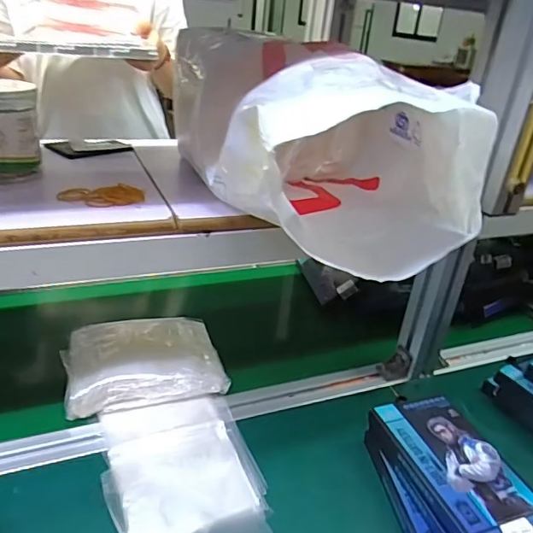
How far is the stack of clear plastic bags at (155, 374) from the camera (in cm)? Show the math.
Edge pixels: (64, 405), (229, 377)
Actual span: about 20.4 cm
Span in pixels = sqrt((229 - 64)^2 + (405 - 377)^2) = 167 px
Focal length: about 500 px
Depth = focal length * actual span / span in pixels = 500 * 20.4 / 167 = 61.1 cm
